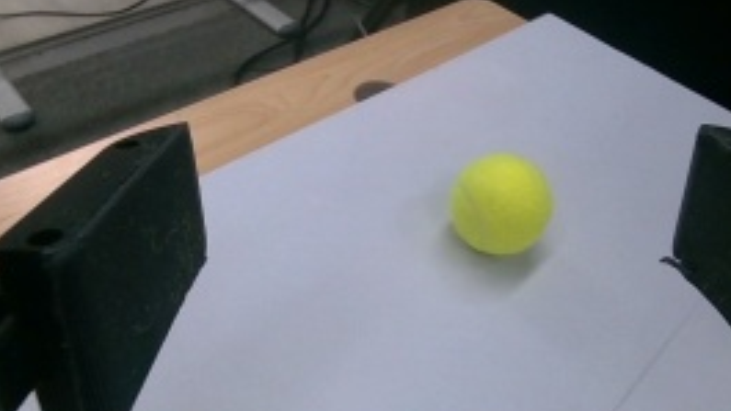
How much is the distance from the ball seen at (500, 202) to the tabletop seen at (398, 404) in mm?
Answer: 134 millimetres
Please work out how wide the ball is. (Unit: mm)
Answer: 65 millimetres
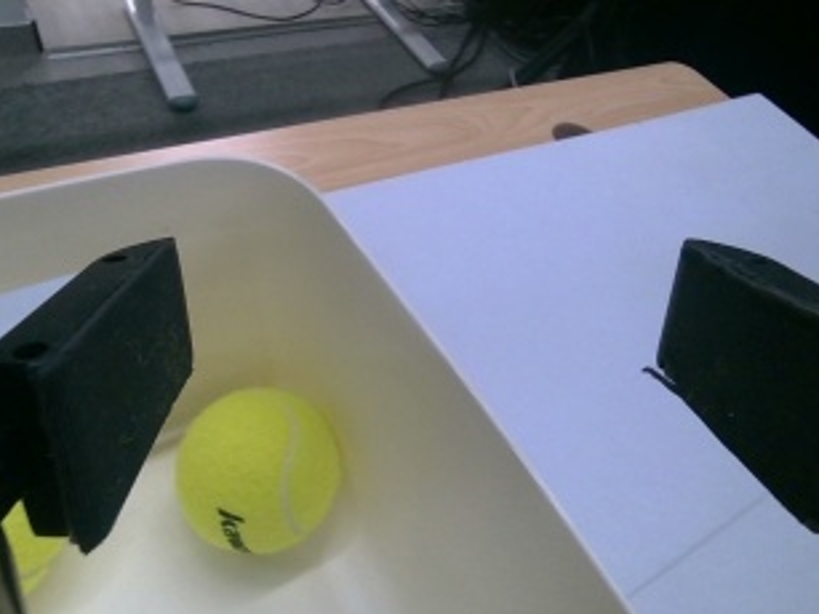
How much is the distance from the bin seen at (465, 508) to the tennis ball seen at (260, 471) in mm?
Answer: 87 millimetres
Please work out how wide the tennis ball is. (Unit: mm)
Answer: 68 millimetres
